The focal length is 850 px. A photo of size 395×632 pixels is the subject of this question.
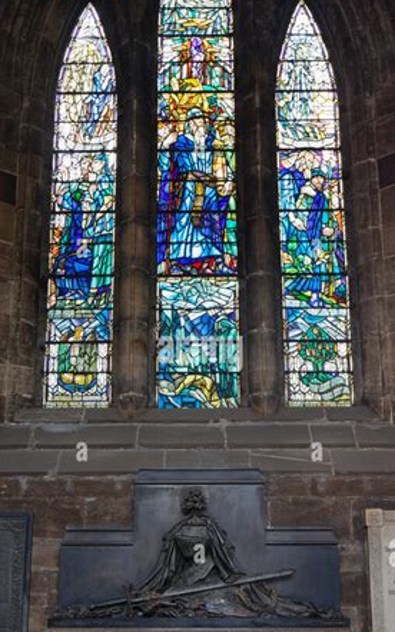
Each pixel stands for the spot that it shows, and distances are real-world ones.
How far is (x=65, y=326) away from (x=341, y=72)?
4349 mm

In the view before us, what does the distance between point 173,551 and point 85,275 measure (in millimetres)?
3481

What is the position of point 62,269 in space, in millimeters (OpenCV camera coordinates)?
(-1478, -501, 9370)

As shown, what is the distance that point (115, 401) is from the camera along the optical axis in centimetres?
871

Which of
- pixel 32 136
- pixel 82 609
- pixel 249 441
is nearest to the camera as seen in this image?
pixel 82 609

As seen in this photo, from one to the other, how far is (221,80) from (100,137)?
1.56 metres

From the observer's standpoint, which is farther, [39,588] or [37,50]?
[37,50]

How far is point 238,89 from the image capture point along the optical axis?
10.1m

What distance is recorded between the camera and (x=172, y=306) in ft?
30.2

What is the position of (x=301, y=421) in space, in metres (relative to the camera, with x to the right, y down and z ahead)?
(1.04, 1.06, 8.48)

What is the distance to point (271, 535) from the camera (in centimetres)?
742

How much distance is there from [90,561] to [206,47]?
6178mm

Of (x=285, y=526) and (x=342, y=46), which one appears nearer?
(x=285, y=526)

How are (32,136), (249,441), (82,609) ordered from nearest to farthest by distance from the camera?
(82,609) < (249,441) < (32,136)

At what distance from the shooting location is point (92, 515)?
7727 millimetres

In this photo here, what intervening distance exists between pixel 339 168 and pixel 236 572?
4.91m

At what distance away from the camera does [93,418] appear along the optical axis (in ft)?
28.1

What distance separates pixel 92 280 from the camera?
9327 mm

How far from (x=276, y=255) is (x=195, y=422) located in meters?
2.09

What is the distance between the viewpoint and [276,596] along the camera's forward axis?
6.81 meters

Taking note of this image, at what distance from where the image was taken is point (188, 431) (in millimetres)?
8348

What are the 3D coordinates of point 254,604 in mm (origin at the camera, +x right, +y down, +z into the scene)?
(457, 2327, 6701)

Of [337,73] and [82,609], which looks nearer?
[82,609]
